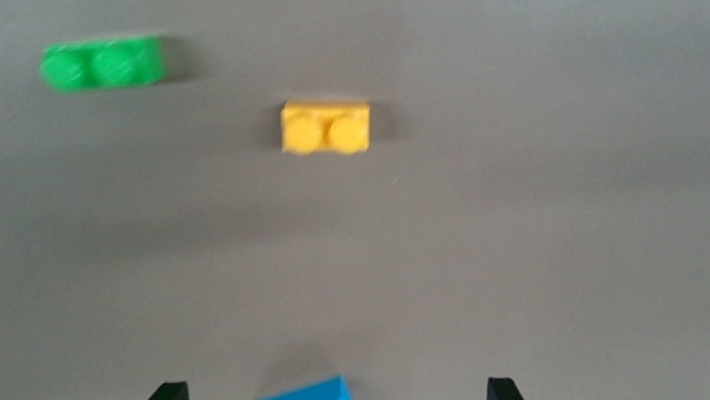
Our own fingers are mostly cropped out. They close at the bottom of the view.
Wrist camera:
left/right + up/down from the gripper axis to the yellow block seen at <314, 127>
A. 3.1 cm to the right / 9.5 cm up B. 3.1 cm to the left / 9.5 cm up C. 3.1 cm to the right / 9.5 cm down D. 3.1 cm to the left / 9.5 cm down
B.
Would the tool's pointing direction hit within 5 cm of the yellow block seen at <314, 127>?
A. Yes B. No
B.
